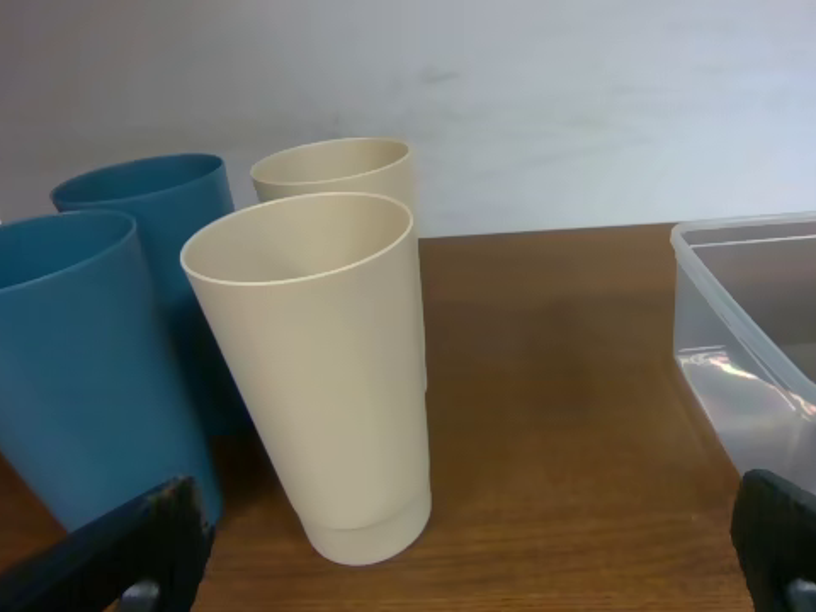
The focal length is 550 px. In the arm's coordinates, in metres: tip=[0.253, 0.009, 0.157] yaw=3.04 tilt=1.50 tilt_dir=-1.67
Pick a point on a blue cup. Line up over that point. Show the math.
Blue cup: at (53, 359)
Going straight down, the gripper lands: below the image
Offset right in the image ≈ -0.165 m
Offset up in the image ≈ 0.107 m
Image right, in the arm's axes = (cos(yaw), sin(yaw)) = (cos(3.04), sin(3.04)) = (-0.995, 0.101)
Image up, in the arm's axes = (-sin(yaw), cos(yaw)) = (-0.101, -0.995)
Move = offset right · image right + offset up · image up = -0.165 · (-0.995, 0.101) + 0.107 · (-0.101, -0.995) = (0.153, -0.123) m
Goal = tip + move = (0.253, 0.009) + (0.153, -0.123) = (0.406, -0.114) m
Distance to move = √(0.153² + (-0.123)²) = 0.196 m
Lined up to begin with (within 0.02 m)? 0.196 ≥ 0.02, so no
